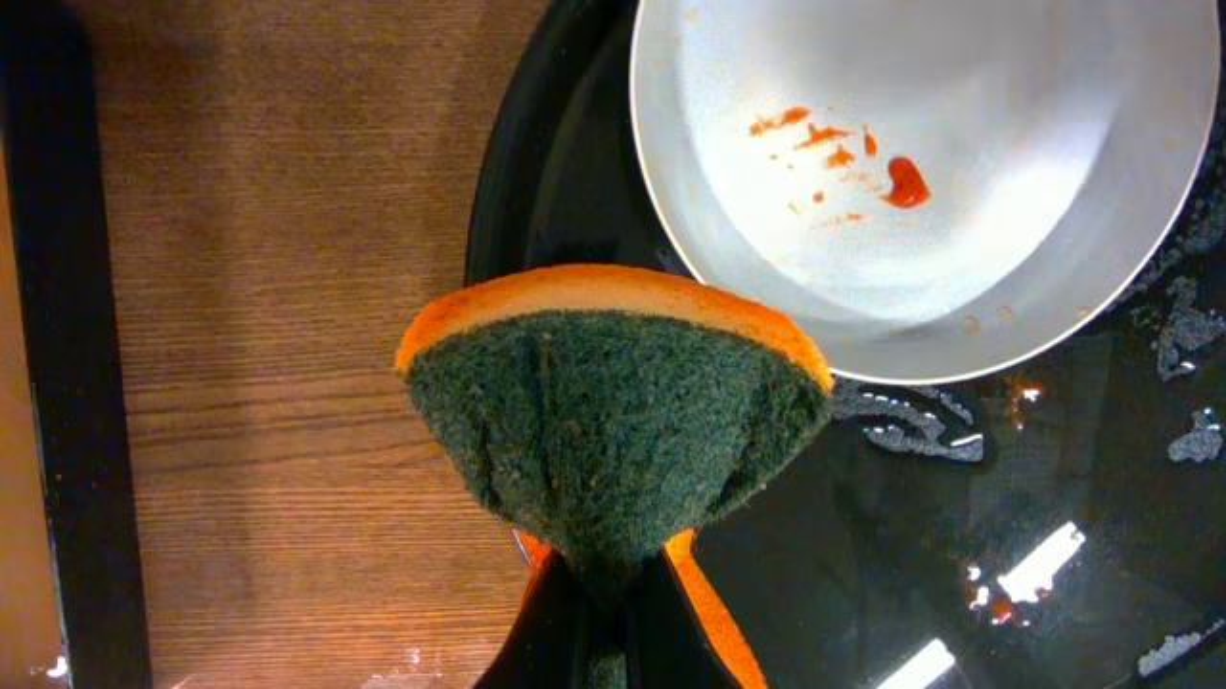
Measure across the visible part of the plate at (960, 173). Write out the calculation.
True span ≈ 18.5 cm
Opposite edges: (648, 192), (1188, 192)
Apparent span = 1188 - 648 = 540 px
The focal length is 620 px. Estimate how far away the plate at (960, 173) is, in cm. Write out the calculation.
Depth = focal length × true span / apparent span = 620 × 18.5 / 540 = 21.2 cm
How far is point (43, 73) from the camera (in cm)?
17.7
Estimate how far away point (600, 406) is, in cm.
7.5
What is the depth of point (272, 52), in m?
0.20
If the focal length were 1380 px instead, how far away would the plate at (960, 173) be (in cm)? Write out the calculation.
Depth = focal length × true span / apparent span = 1380 × 18.5 / 540 = 47.3 cm
